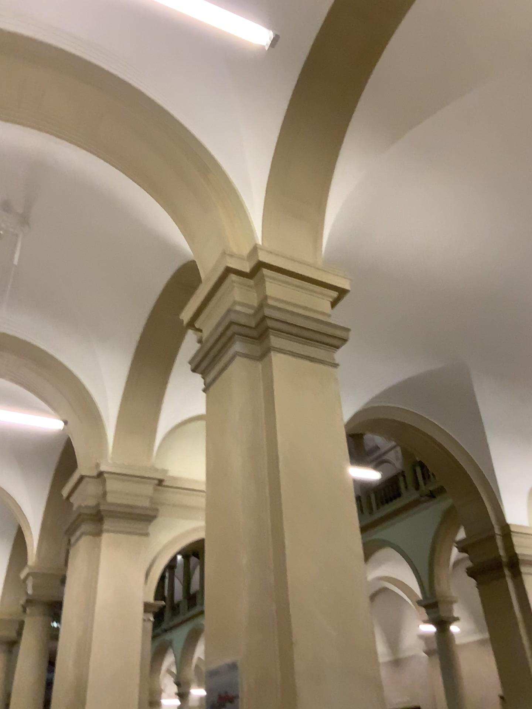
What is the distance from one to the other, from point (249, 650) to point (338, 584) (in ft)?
1.93

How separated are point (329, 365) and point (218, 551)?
147cm

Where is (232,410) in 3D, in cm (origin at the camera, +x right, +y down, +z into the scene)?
(-22, 37, 384)

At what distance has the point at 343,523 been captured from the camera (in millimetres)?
3463

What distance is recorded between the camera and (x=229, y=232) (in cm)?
479

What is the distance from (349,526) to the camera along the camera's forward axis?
3465 mm

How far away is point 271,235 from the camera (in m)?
4.69

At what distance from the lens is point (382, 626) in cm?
332

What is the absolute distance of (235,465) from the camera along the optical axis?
141 inches

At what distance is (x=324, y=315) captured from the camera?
440 centimetres

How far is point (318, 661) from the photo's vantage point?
303cm

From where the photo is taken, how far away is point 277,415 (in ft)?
12.3

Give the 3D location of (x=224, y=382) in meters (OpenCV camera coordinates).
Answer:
(-0.29, 0.20, 4.04)

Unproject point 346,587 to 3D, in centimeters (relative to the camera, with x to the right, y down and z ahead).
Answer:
(44, 129, 327)
